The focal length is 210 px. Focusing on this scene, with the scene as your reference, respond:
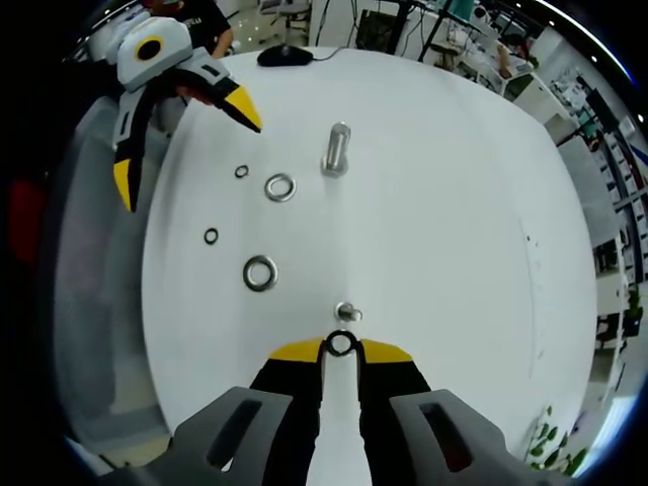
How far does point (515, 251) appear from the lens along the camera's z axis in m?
0.250

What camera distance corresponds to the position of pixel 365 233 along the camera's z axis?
0.227 meters

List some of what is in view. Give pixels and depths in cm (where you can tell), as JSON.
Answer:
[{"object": "small washer", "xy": [332, 341]}, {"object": "small bolt", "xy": [348, 312], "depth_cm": 19.7}]

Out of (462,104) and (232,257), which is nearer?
(232,257)

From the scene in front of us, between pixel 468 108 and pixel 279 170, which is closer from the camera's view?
pixel 279 170

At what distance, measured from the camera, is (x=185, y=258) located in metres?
0.199

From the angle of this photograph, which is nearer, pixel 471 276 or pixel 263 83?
pixel 471 276

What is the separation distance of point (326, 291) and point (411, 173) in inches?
7.18

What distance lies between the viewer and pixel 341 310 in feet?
0.666

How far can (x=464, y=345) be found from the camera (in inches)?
8.13

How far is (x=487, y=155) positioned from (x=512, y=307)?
0.268 metres

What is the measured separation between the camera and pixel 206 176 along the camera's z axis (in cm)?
22.5

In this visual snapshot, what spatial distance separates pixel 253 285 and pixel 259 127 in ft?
0.491

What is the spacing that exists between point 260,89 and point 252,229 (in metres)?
0.255

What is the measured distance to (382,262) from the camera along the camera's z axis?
0.221m

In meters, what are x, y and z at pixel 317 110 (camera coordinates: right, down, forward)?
(-0.021, -0.199, 0.267)

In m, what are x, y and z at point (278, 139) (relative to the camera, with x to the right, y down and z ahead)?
(-0.069, -0.140, 0.247)

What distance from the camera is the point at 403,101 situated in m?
0.296
